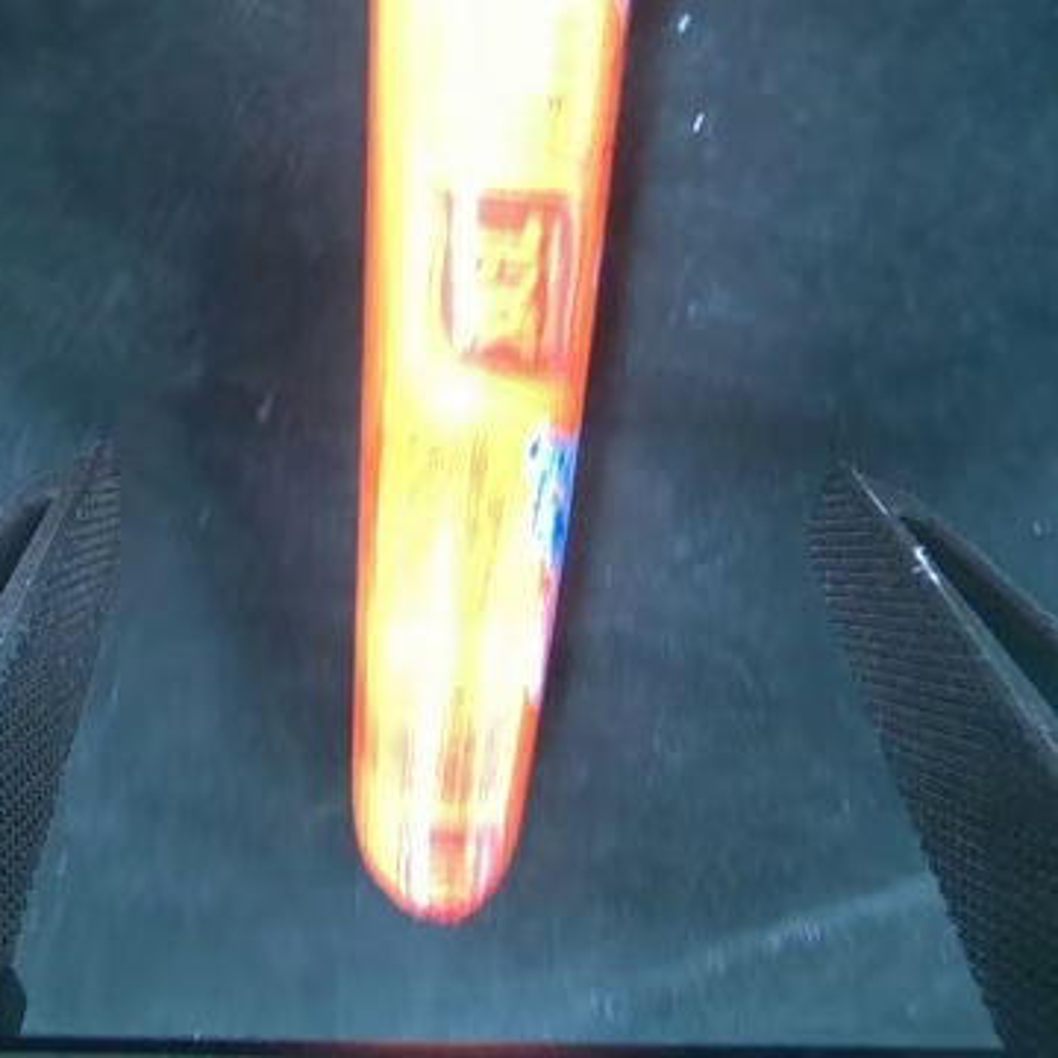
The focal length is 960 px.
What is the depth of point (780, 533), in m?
0.147
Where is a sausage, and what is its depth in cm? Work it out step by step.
Location: (477, 442)
Edges: (362, 457), (573, 462)
Span in pixels = √((573 - 362)² + (462 - 457)²) = 211 px
Physical span ≈ 2.7 cm
Distance from the camera = focal length · physical span / span in pixels = 960 · 2.7 / 211 = 12.3 cm
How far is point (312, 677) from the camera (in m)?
0.158
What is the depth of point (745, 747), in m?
0.166
